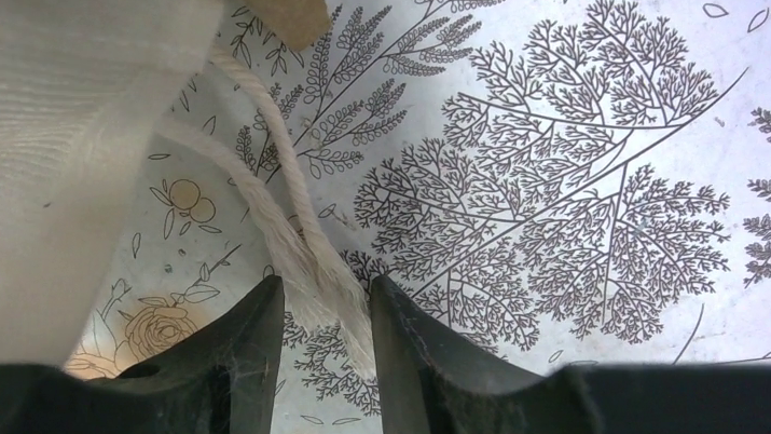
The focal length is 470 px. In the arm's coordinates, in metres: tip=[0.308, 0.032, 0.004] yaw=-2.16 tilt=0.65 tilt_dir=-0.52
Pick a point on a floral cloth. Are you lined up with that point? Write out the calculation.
Floral cloth: pixel (532, 107)
Where the gripper would land if it went straight down: (327, 283)
Error right in the image ≈ 0.061 m
Error up in the image ≈ 0.055 m
Image right, in the arm's axes = (cos(yaw), sin(yaw)) = (cos(-2.16), sin(-2.16)) = (-0.556, -0.831)
Image up, in the arm's axes = (-sin(yaw), cos(yaw)) = (0.831, -0.556)
Move = error right * image right + error up * image up = 0.061 * (-0.556, -0.831) + 0.055 * (0.831, -0.556) = (0.012, -0.081) m
Target = tip + move = (0.308, 0.032) + (0.012, -0.081) = (0.320, -0.049) m
Length of the move = sqrt(0.012^2 + (-0.081)^2) = 0.082 m
Lined up (within 0.02 m)? 0.082 >= 0.02, so no
